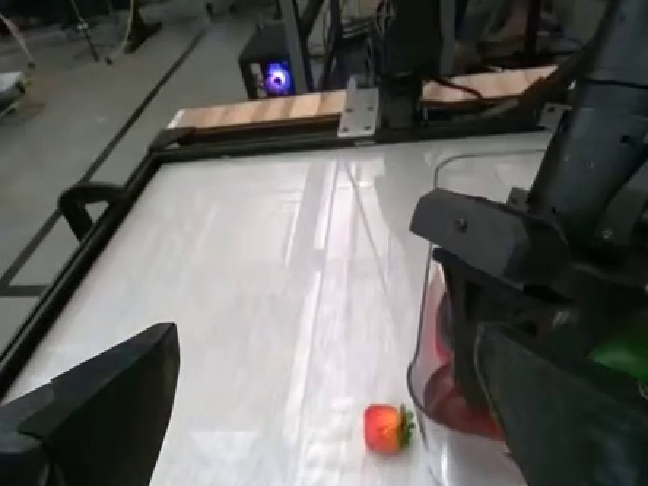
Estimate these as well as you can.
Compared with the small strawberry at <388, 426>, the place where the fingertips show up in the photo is higher.
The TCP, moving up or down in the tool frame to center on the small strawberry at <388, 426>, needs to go 15.8 centimeters down.
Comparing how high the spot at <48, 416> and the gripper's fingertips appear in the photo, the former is lower.
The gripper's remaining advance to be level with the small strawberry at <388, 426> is 16.8 centimeters.
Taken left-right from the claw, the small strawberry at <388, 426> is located 6.1 centimeters right.
